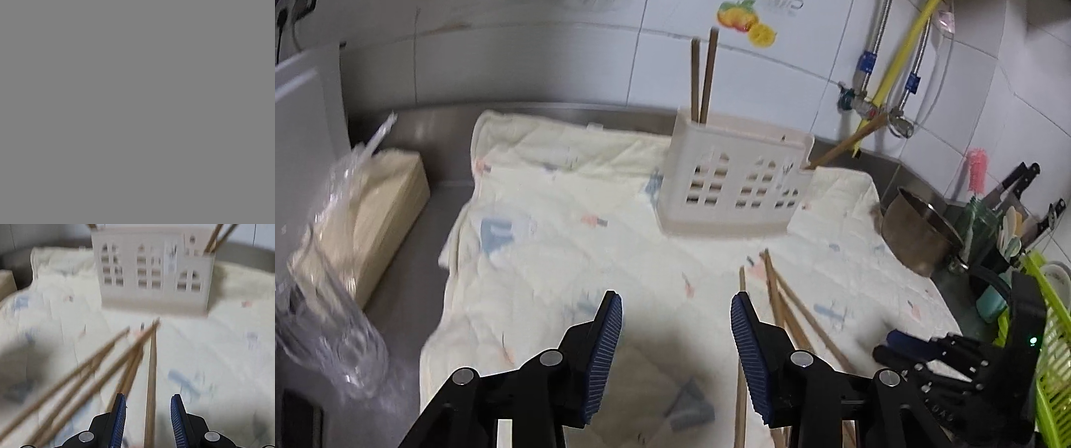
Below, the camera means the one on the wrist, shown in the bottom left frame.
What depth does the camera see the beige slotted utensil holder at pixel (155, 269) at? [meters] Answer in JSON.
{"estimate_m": 0.288}
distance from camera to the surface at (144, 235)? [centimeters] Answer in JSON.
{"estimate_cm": 25.6}
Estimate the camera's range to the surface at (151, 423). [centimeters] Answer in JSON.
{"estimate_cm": 17.6}
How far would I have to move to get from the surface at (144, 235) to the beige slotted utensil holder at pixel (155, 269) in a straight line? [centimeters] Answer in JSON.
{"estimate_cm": 5.6}
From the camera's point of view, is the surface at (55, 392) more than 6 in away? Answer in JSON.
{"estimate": true}
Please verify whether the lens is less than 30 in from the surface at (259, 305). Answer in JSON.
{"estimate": true}
